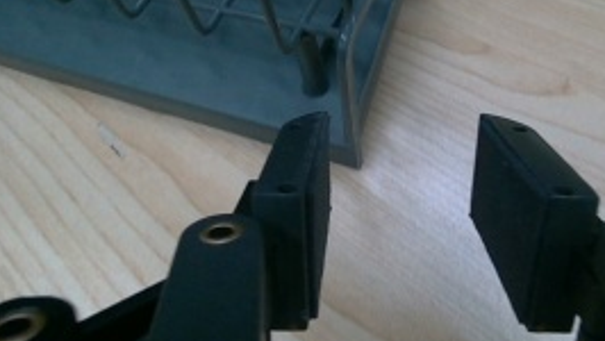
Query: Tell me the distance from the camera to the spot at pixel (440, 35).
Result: 19.0 cm.
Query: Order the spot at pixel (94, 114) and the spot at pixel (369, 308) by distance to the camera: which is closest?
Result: The spot at pixel (369, 308).
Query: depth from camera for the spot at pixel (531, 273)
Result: 7.5 cm.
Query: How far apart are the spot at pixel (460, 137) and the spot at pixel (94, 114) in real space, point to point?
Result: 14.1 cm.
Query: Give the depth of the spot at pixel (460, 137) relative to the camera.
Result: 16.8 cm.
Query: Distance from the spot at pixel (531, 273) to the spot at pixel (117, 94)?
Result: 16.9 cm.
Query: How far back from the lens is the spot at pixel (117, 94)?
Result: 19.8 cm.
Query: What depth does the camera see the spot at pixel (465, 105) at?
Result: 17.3 cm.
